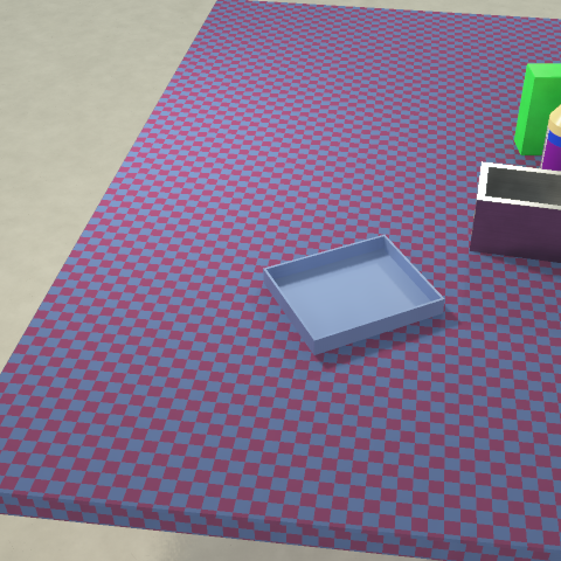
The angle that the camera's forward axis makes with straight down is 52 degrees.
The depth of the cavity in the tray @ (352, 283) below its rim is 17 mm.
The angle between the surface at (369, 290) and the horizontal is 0 degrees.
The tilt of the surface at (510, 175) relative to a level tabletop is 89 degrees.
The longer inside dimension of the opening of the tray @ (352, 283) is 148 mm.
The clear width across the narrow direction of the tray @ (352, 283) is 124 mm.
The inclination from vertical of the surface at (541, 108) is 0 degrees.
